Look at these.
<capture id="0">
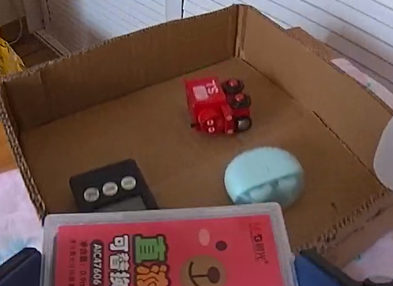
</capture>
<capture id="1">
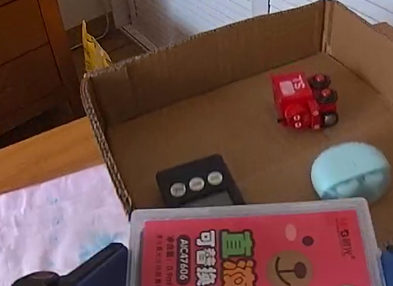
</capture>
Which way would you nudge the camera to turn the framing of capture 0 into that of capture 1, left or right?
Left.
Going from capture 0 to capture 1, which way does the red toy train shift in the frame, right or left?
Right.
